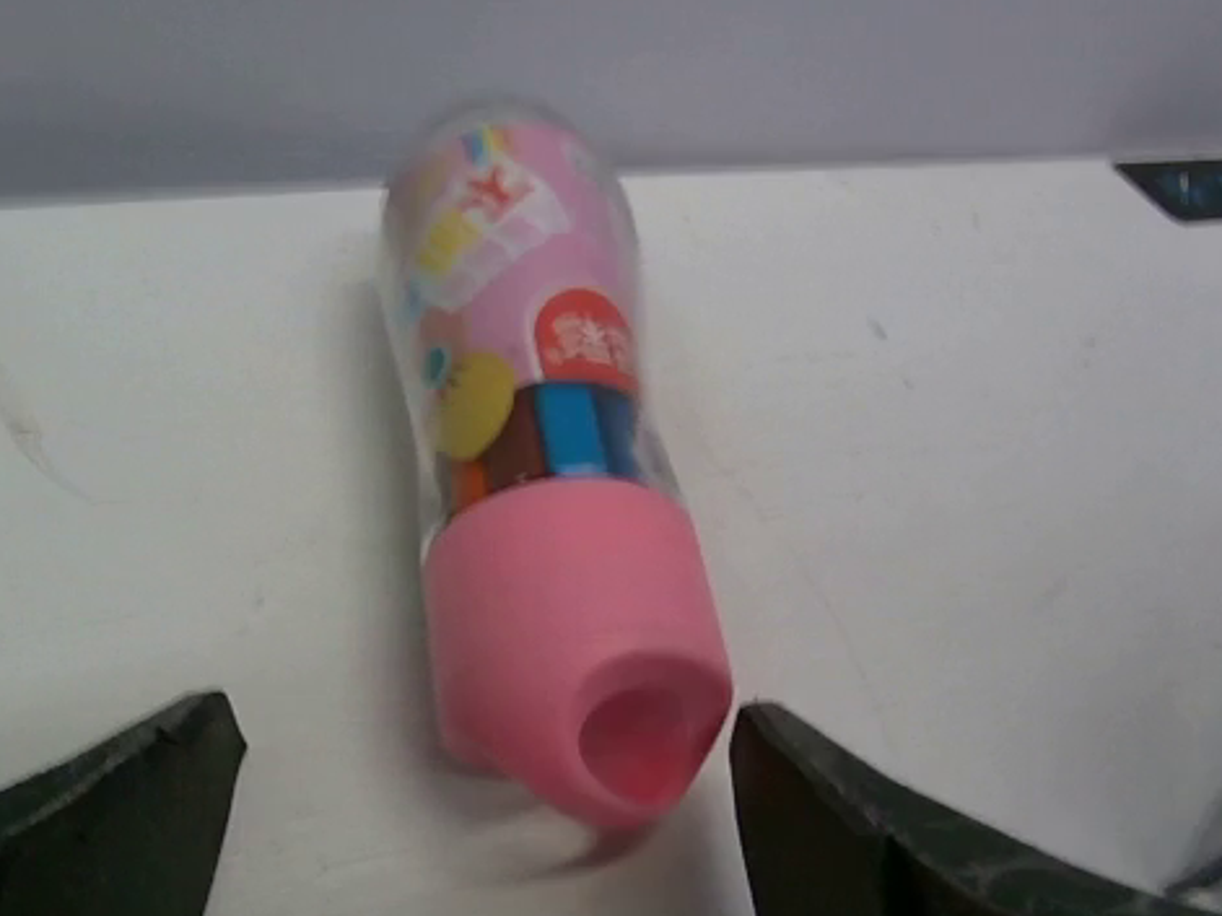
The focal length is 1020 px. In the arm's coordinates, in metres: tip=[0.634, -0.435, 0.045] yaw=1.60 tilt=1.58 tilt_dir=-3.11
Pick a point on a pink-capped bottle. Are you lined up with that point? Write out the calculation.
Pink-capped bottle: pixel (577, 647)
Spot straight below the gripper: (478, 721)
Error right in the image ≈ 0.007 m
Error up in the image ≈ -0.006 m (measured in the arm's xy plane; from this camera angle, the point appears above the landing spot)
Image right, in the arm's axes = (cos(yaw), sin(yaw)) = (cos(1.60), sin(1.60)) = (-0.029, 1.000)
Image up, in the arm's axes = (-sin(yaw), cos(yaw)) = (-1.000, -0.029)
Move = error right · image right + error up · image up = 0.007 · (-0.029, 1.000) + (-0.006) · (-1.000, -0.029) = (0.006, 0.007) m
Target = tip + move = (0.634, -0.435) + (0.006, 0.007) = (0.640, -0.428) m
Distance to move = √(0.006² + 0.007²) = 0.009 m
Lined up (within 0.02 m)? 0.009 < 0.02, so yes
